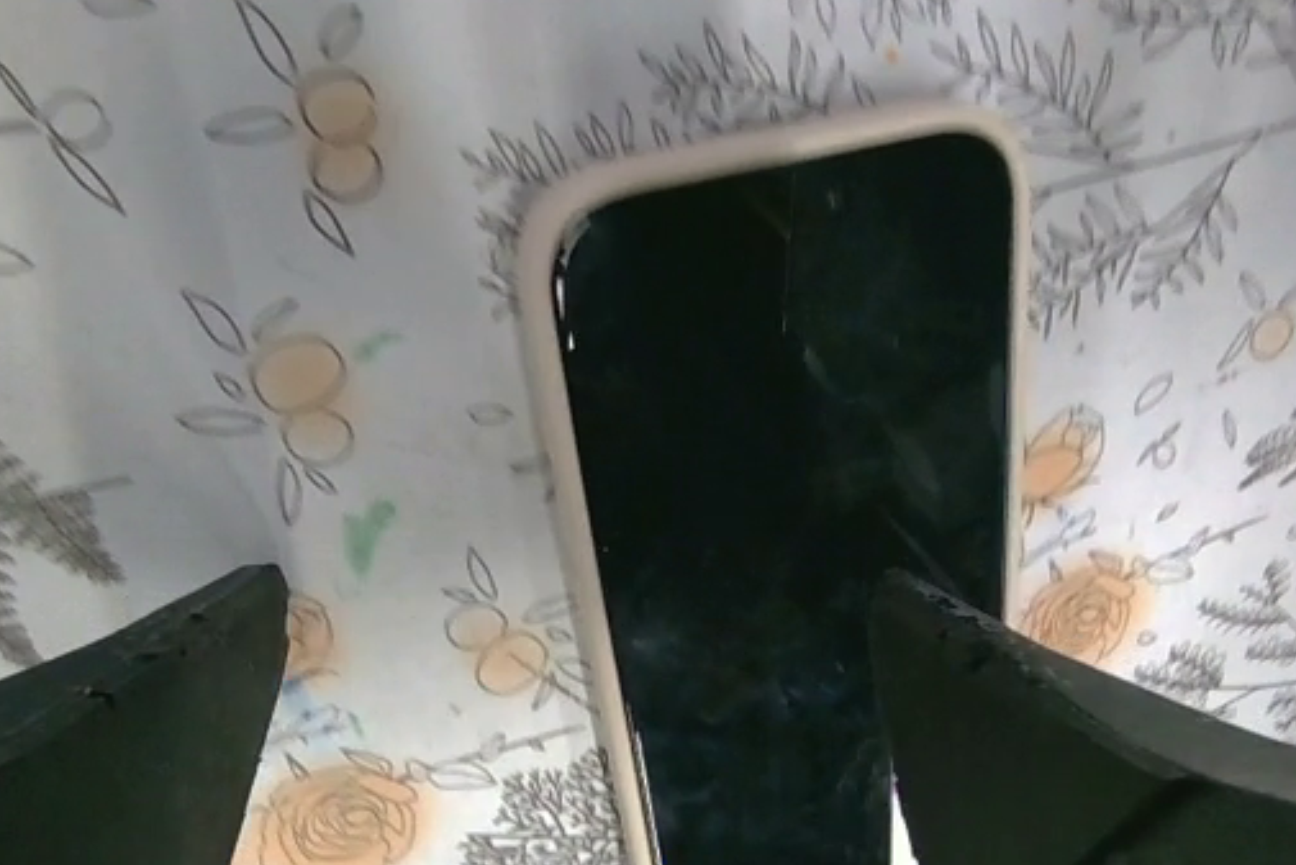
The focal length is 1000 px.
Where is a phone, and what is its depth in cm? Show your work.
Location: (786, 532)
Edge pixels: (601, 580), (1001, 512)
Size in pixels = sqrt((1001 - 601)^2 + (580 - 512)^2) = 406 px
True size ≈ 6.9 cm
Distance = focal length * true size / size in pixels = 1000 * 6.9 / 406 = 17.0 cm
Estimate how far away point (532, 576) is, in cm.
16.4
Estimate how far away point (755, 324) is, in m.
0.143
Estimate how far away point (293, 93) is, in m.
0.127
